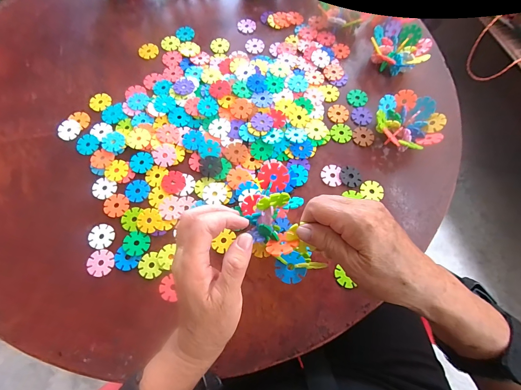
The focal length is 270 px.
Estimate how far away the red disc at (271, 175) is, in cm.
28.3
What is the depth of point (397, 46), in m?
0.41
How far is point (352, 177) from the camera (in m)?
0.38
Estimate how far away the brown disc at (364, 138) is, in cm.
40.6
